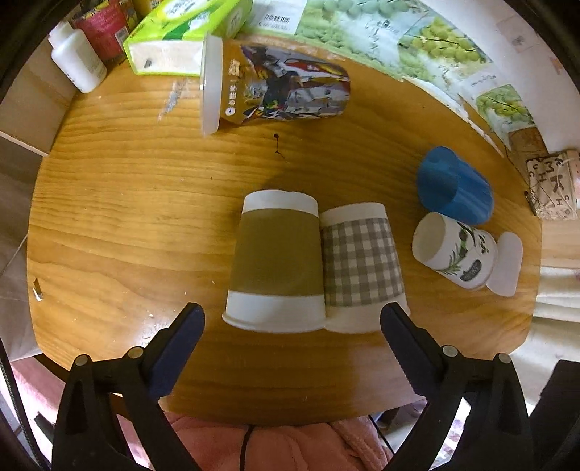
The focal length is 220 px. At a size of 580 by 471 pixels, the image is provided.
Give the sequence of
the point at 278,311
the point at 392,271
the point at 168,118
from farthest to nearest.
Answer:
the point at 168,118 → the point at 392,271 → the point at 278,311

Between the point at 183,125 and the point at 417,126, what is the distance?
26.4 centimetres

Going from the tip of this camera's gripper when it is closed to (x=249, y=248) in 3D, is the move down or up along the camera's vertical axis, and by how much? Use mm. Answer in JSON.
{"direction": "up", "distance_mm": 31}

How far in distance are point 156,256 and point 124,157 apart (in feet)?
0.329

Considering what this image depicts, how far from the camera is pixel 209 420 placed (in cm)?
16.9

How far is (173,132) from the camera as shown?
0.535 feet

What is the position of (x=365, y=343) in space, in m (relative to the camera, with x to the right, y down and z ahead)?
(0.076, 0.104, 0.203)

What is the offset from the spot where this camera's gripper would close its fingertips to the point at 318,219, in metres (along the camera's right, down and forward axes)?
(0.019, -0.050, 0.020)

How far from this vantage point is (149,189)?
0.526 ft

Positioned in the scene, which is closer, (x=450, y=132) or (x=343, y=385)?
(x=343, y=385)

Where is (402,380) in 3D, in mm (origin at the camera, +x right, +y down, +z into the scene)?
(144, 177, 218)

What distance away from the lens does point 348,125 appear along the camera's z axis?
0.647ft

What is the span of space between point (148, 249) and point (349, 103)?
0.242m

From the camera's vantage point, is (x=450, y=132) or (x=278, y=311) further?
(x=450, y=132)

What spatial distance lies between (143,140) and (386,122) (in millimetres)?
252

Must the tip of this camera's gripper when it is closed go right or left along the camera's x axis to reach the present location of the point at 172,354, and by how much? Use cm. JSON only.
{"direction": "left", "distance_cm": 4.8}

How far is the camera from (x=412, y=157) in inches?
8.45

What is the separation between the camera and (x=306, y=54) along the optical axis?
12.5 cm

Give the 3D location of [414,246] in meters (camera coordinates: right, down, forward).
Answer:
(0.128, 0.005, 0.206)

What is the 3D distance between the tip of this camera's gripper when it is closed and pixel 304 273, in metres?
0.019

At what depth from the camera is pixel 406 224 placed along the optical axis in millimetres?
212

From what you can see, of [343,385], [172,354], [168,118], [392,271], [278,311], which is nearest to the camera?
[172,354]

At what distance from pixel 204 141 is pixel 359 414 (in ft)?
1.129

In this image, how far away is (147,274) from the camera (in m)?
0.161

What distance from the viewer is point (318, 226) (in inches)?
5.80

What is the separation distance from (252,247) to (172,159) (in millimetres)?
115

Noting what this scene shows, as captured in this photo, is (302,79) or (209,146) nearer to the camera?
(302,79)
